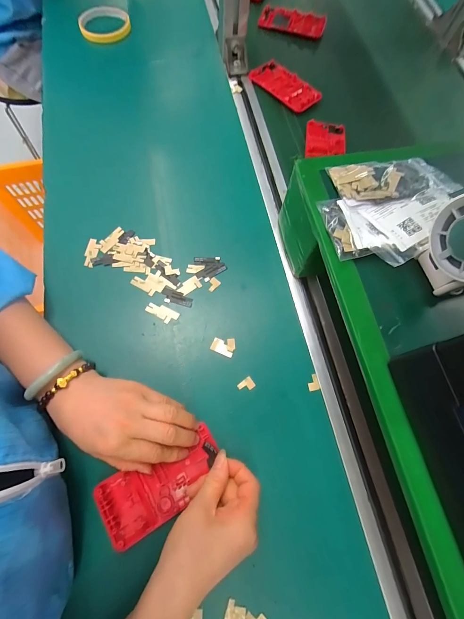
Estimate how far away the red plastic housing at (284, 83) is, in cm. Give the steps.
Opposite edges: (257, 67), (311, 107)
Real size ≈ 11.4 cm
Size in the image = sqrt((311 - 257)^2 + (107 - 67)^2) = 67 px
Focal length ≈ 290 px
Depth = focal length * real size / size in the image = 290 * 11.4 / 67 = 49.3 cm
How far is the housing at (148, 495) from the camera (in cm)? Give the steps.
Opposite edges: (102, 522), (218, 450)
Real size ≈ 13.6 cm
Size in the image = sqrt((218 - 102)^2 + (522 - 450)^2) = 137 px
Depth = focal length * real size / size in the image = 290 * 13.6 / 137 = 28.8 cm
